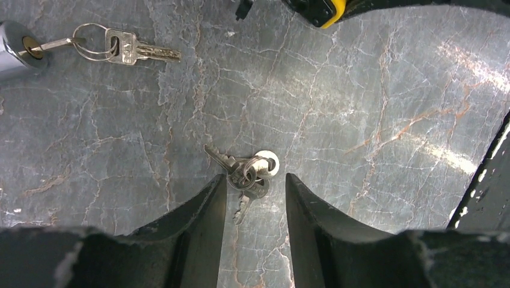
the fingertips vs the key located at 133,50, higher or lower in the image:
lower
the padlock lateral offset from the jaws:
109 mm left
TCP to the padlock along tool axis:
28 mm
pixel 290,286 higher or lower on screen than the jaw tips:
lower
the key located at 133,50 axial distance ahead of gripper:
55 mm
